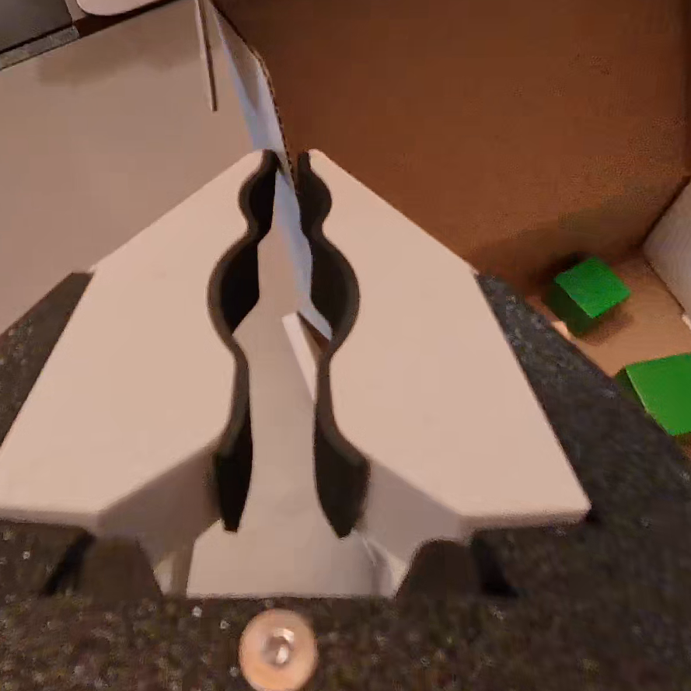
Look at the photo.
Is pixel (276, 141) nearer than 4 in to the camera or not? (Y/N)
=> N
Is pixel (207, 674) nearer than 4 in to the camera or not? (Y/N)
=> Y
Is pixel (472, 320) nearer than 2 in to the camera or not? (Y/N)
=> N
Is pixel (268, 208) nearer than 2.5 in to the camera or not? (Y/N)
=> N
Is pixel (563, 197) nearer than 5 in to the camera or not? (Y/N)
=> N
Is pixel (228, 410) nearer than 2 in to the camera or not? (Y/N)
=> N
